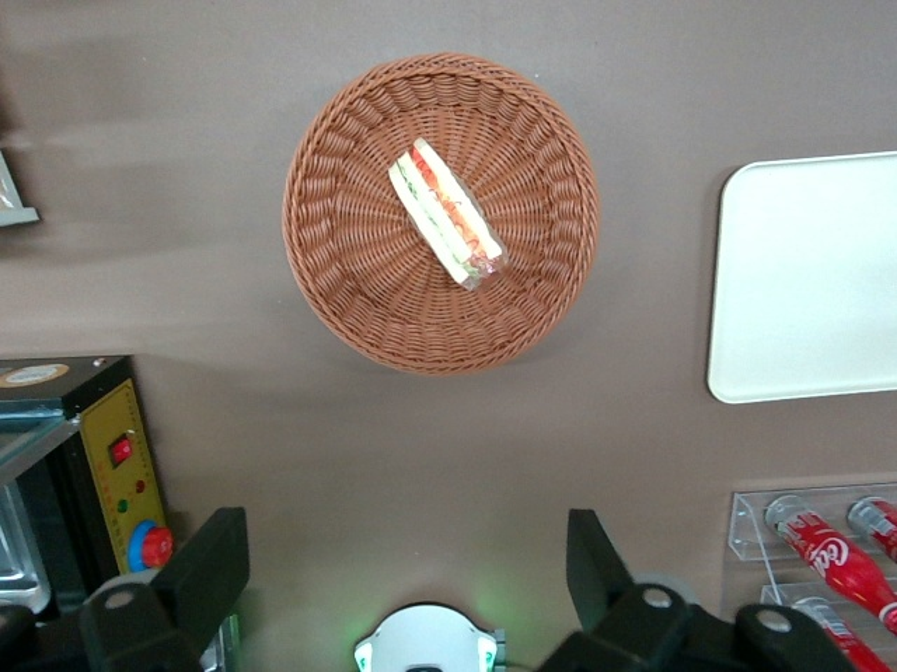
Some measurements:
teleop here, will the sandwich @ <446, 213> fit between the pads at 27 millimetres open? Nope.
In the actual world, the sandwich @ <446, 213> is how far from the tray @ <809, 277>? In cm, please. ~41.4 centimetres.
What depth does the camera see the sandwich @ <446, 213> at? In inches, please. ~18.1 inches.
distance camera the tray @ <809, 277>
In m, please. ~0.586 metres.
